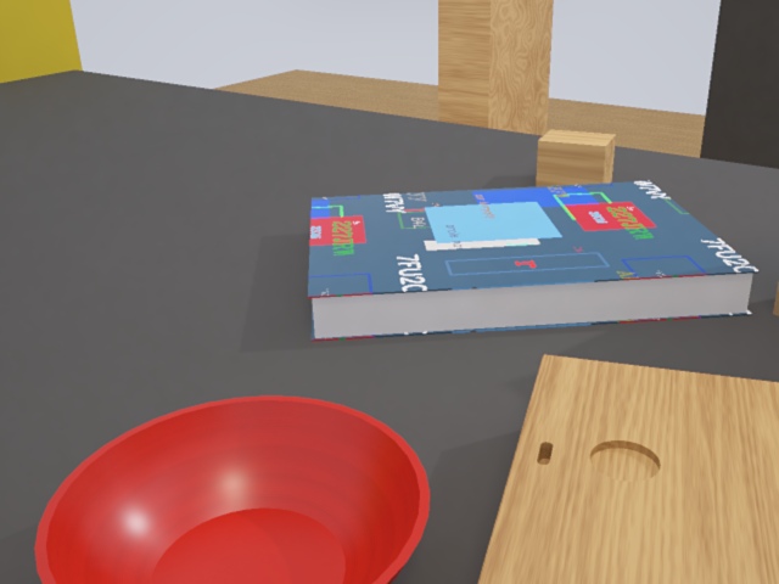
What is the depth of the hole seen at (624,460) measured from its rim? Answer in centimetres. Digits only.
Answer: 0.3
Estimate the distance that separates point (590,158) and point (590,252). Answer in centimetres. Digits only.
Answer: 18.2
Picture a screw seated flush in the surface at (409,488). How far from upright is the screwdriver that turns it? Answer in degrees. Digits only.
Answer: 64
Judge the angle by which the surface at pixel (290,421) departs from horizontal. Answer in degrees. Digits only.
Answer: 62
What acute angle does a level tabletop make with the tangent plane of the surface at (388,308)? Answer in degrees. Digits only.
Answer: 90
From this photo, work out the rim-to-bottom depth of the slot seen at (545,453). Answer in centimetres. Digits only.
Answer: 0.7
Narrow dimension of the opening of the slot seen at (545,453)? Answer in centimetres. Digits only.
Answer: 0.4
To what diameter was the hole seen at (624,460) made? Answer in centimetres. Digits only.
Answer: 2.2
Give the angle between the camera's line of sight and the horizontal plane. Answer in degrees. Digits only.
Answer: 25
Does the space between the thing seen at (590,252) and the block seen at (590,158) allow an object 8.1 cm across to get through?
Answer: No
